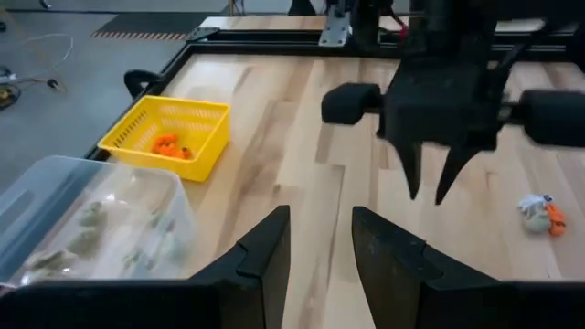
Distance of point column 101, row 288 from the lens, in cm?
3.5 centimetres from the camera.
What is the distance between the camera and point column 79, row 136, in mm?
Close to 1893 millimetres.
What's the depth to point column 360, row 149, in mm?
About 418 millimetres.
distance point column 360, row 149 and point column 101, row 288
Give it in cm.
Close to 40.2 centimetres.
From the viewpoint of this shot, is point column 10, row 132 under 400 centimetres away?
yes
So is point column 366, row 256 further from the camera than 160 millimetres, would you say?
no
